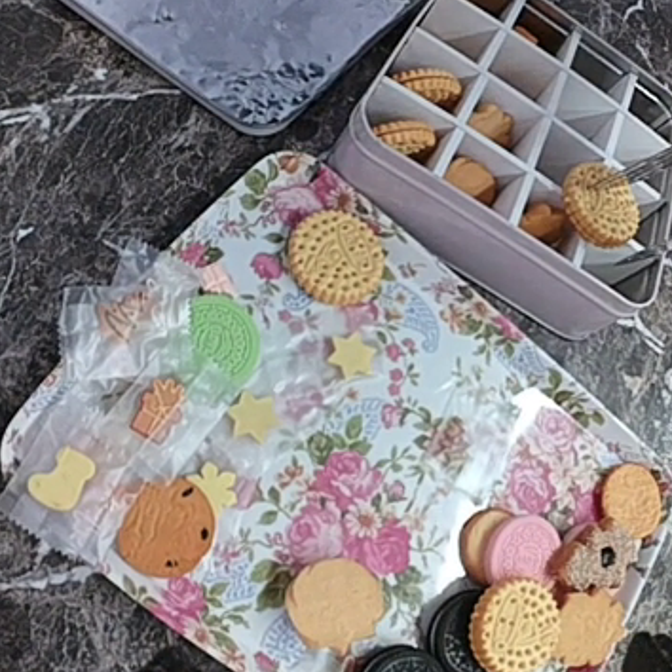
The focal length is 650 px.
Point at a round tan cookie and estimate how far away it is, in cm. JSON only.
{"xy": [336, 259], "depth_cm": 31.0}
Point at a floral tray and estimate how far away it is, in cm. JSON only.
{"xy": [467, 420], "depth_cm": 32.2}
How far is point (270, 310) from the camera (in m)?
0.301
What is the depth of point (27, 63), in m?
0.288
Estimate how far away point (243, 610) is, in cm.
25.6
